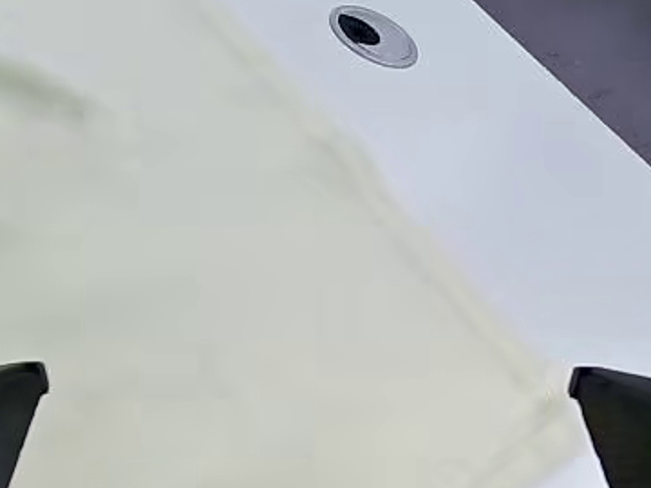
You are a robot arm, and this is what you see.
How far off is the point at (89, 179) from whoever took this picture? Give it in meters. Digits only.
0.22
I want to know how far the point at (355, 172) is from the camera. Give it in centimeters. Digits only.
29
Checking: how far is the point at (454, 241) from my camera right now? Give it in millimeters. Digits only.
283
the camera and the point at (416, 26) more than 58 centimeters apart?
Nope.
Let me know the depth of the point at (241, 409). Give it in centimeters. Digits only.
18
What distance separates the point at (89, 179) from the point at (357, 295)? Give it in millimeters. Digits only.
117
